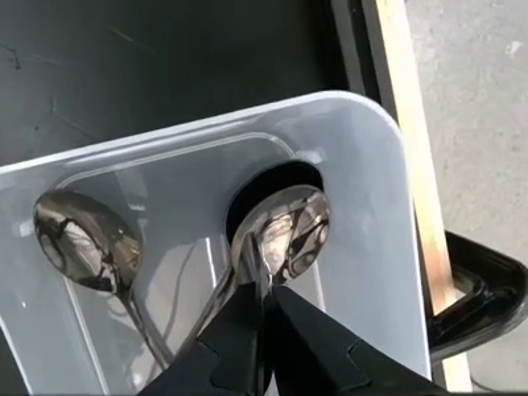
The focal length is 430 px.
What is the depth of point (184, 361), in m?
0.068
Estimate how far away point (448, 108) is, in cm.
105.9
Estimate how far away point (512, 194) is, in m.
1.139
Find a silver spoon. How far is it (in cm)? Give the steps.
Location: (91, 244)
Edges: (96, 289), (139, 243)
Size in the image = sqrt((139 - 96)^2 + (289 - 243)^2) = 63 px
Real size: about 2.9 cm
Depth = focal length * real size / size in the image = 430 * 2.9 / 63 = 19.8 cm
